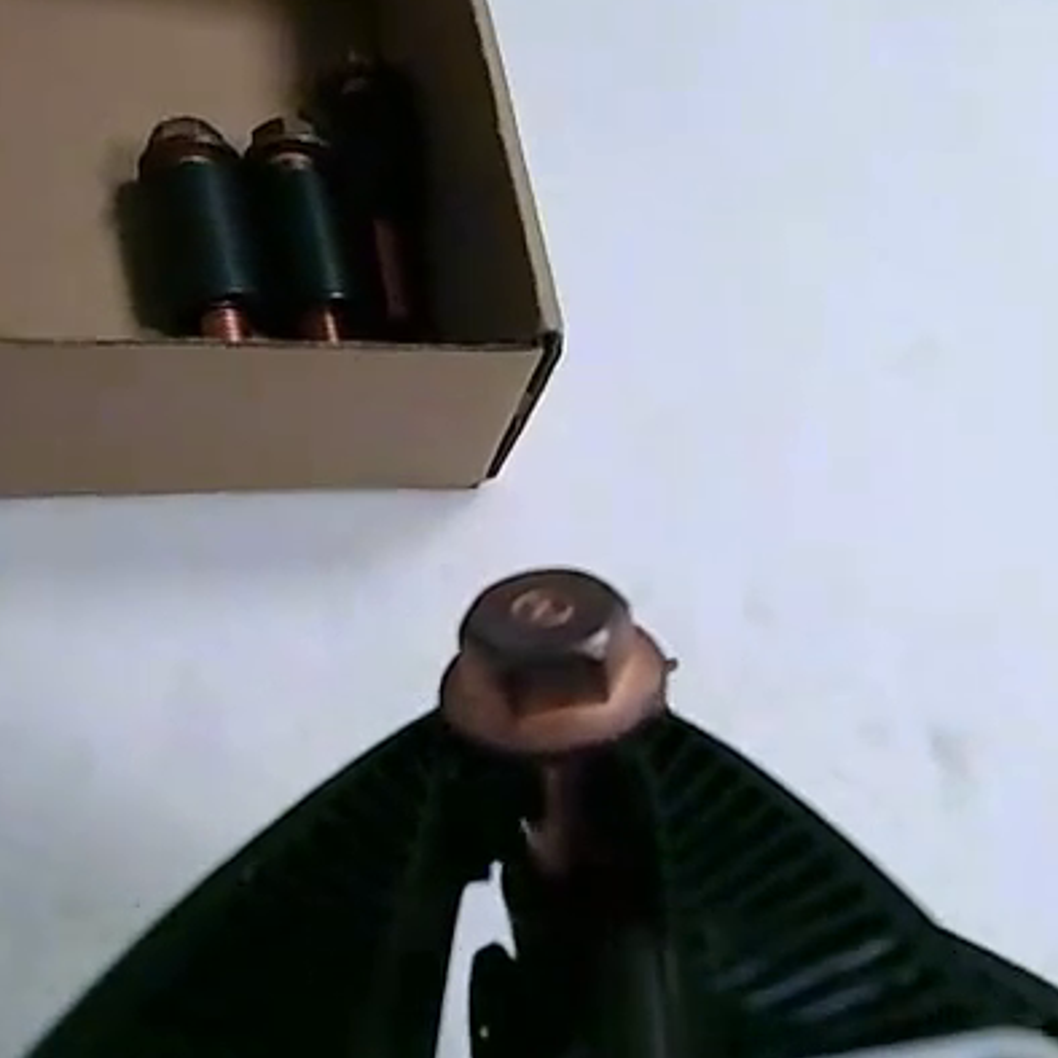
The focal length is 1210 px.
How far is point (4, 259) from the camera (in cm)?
24.9
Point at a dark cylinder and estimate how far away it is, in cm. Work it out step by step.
Pixel: (191, 170)
Edge pixels: (155, 238), (247, 222)
Span in pixels = √((247 - 155)² + (238 - 222)²) = 93 px
Real span ≈ 2.0 cm
Distance from the camera = focal length · real span / span in pixels = 1210 · 2.0 / 93 = 26.0 cm
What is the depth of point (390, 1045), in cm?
8.5
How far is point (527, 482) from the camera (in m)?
0.27
